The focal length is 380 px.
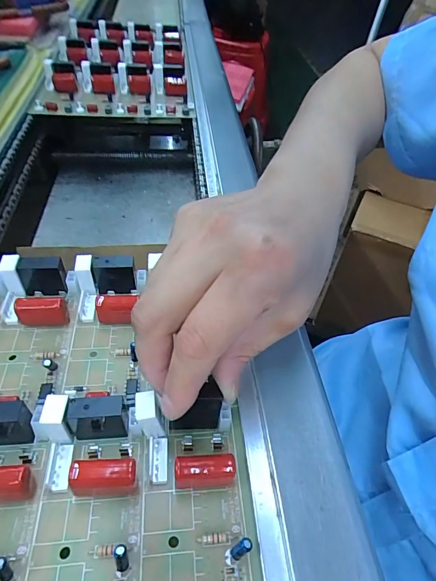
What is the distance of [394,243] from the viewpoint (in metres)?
0.793

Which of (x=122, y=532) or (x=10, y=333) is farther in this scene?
(x=10, y=333)

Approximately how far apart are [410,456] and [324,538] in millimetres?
86

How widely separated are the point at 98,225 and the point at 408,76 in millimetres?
356

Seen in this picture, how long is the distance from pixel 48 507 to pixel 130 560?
43mm

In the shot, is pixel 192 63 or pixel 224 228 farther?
pixel 192 63

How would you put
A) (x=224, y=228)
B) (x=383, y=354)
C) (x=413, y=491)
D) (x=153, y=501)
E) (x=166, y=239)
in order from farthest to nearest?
(x=166, y=239)
(x=383, y=354)
(x=413, y=491)
(x=153, y=501)
(x=224, y=228)

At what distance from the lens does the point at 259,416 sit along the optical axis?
19.5cm

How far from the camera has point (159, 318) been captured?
0.500 feet

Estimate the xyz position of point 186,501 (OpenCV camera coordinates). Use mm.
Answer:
(-15, 97, 172)

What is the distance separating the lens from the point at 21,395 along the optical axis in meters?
0.200

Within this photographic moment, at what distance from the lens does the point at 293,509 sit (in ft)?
0.531

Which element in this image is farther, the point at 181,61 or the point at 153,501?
the point at 181,61

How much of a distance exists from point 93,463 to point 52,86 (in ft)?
1.555

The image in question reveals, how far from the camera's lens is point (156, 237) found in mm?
462

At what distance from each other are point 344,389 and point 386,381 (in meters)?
0.046

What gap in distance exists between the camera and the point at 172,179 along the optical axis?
21.65 inches

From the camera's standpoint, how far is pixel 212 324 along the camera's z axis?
0.470 ft

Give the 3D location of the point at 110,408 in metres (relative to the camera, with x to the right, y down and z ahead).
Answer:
(-0.050, 0.054, 0.173)

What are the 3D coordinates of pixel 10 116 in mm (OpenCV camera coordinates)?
(-219, -184, 396)

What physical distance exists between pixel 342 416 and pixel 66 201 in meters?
0.423

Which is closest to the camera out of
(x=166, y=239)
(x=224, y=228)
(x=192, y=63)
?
(x=224, y=228)

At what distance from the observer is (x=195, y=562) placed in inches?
6.18
